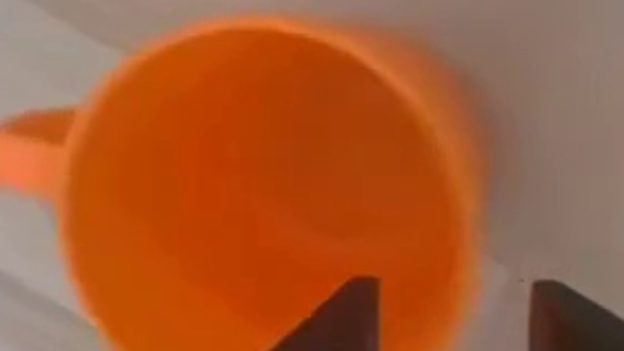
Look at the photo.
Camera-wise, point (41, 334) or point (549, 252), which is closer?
Point (549, 252)

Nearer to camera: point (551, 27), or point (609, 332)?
Point (609, 332)

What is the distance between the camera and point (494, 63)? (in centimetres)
About 21.7 centimetres

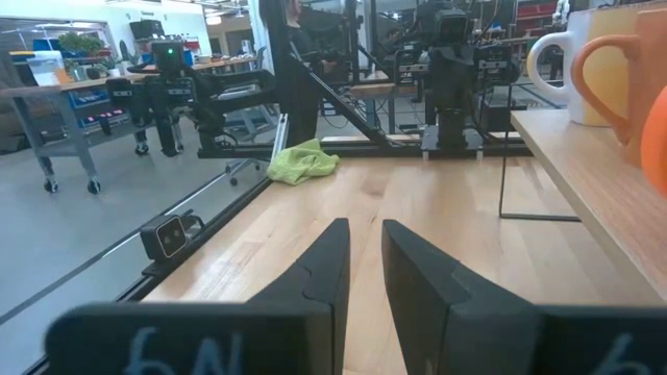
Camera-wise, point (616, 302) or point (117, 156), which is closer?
Point (616, 302)

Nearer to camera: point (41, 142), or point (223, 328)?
Point (223, 328)

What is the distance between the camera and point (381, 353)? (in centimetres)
About 28.7 centimetres

